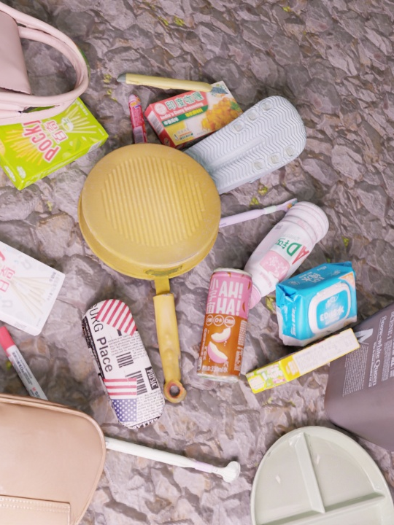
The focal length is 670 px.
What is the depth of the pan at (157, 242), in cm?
90.0
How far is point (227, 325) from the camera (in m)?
0.865
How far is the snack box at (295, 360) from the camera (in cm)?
92.5
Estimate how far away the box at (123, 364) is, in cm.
82.3
